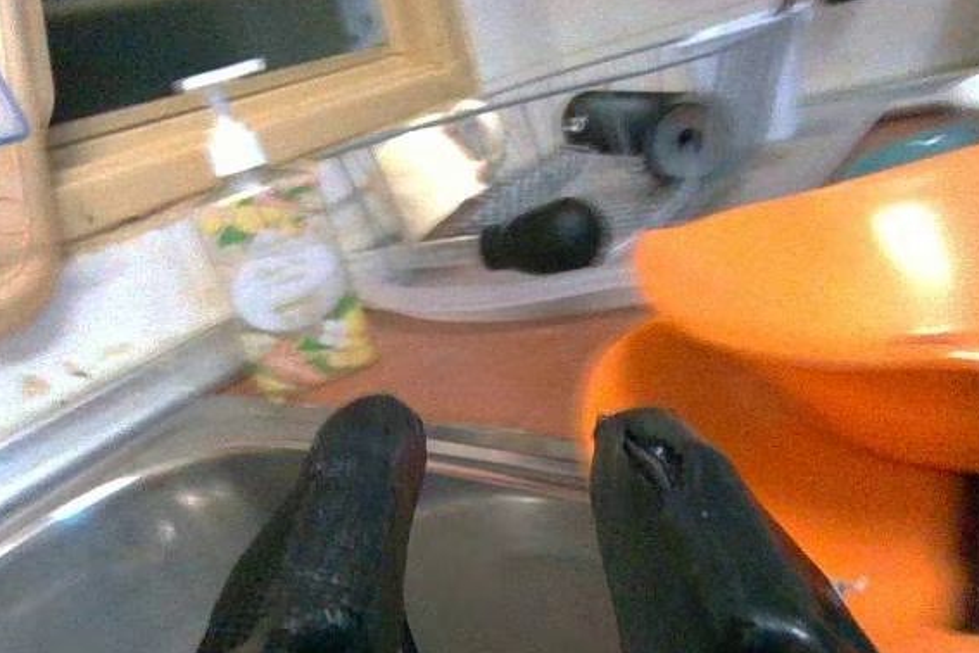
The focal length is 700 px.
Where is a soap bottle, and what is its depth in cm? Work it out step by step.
Position in the image: (261, 225)
Edges: (213, 72), (318, 383)
Span in pixels = sqrt((318 - 213)^2 + (383 - 72)^2) = 328 px
True span ≈ 18.0 cm
Distance from the camera = focal length * true span / span in pixels = 700 * 18.0 / 328 = 38.4 cm
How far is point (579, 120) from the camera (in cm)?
60.4
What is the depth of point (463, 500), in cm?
28.8
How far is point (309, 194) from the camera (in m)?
0.396
